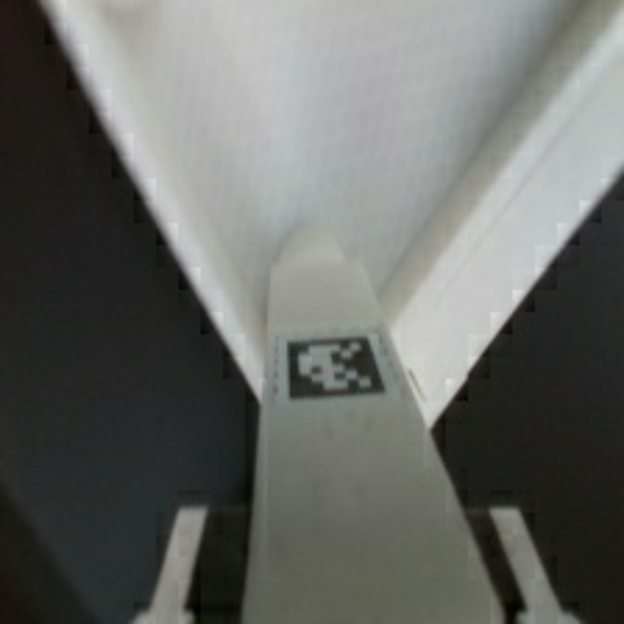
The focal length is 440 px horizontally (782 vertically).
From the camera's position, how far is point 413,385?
168 mm

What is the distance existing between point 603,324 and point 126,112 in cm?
20.3

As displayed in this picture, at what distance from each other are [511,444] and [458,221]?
7.8cm

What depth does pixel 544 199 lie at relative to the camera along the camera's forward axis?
6.24 inches

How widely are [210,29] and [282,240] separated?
5.3 cm

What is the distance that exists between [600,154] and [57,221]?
0.205m

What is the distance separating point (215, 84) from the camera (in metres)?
0.169

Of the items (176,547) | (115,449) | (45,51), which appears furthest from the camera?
(115,449)

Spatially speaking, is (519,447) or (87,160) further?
(519,447)

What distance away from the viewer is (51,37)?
0.537 feet

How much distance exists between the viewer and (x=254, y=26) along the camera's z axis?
16.7 cm

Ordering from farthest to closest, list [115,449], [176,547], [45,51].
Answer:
1. [115,449]
2. [45,51]
3. [176,547]

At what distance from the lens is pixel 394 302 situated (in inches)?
6.73

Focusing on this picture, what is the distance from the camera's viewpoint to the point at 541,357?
0.199m

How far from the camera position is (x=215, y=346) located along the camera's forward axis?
188 mm

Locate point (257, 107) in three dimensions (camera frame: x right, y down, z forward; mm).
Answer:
(-23, -44, 172)

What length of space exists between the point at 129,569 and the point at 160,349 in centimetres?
6.2

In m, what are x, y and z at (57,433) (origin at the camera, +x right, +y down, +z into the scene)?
(-0.111, 0.030, 0.189)

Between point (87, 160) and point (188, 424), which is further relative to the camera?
point (188, 424)

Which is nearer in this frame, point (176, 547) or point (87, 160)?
point (176, 547)

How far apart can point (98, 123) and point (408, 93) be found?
12.0cm

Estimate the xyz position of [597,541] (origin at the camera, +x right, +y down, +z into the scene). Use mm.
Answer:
(139, 65, 217)

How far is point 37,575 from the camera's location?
19.9 centimetres
